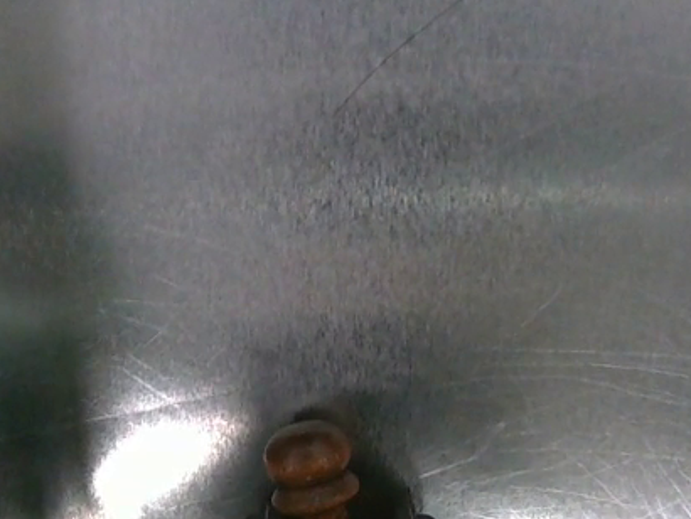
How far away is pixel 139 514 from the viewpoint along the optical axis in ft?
0.313

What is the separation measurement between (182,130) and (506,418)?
0.197ft

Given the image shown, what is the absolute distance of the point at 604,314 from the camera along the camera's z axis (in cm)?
9.2

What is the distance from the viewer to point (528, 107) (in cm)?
8.9

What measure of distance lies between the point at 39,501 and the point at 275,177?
5.9cm

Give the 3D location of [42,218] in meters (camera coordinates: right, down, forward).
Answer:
(-0.042, -0.006, 0.091)

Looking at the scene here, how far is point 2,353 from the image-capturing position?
0.093m

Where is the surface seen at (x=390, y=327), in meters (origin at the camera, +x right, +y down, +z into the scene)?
(0.006, 0.010, 0.092)

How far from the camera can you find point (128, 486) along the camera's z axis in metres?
0.095

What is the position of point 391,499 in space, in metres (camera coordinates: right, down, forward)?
(0.007, 0.035, 0.094)

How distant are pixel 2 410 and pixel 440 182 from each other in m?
0.070

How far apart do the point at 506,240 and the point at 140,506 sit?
0.215 ft

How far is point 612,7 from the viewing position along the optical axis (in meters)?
0.088

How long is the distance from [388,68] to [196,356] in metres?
0.047

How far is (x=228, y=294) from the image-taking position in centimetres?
9.2

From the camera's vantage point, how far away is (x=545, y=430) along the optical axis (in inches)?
3.68

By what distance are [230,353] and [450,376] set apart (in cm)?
3.1

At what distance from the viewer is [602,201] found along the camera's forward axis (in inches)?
3.55
